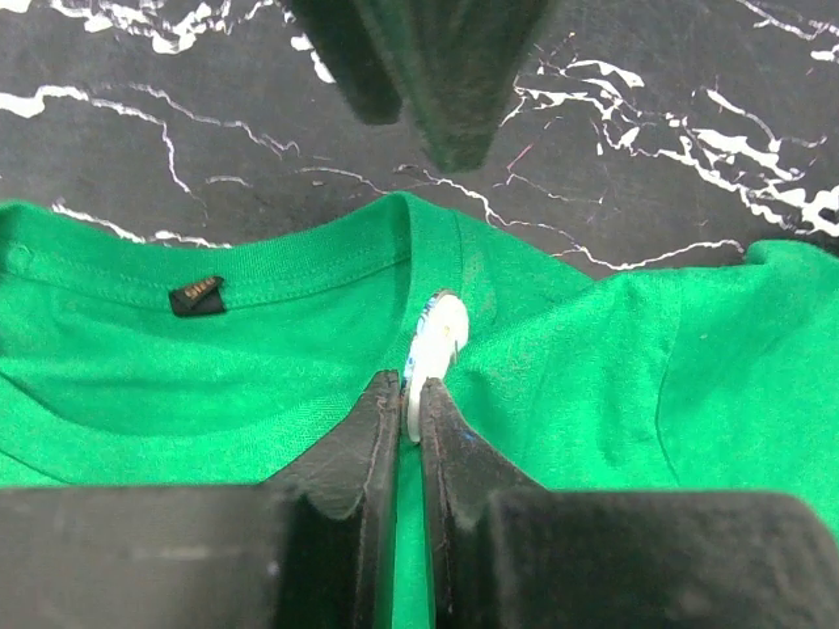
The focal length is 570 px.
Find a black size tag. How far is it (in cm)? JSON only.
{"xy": [194, 300], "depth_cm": 19.3}
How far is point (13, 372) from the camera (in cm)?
17.4
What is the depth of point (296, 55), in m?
0.24
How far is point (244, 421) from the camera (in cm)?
18.3
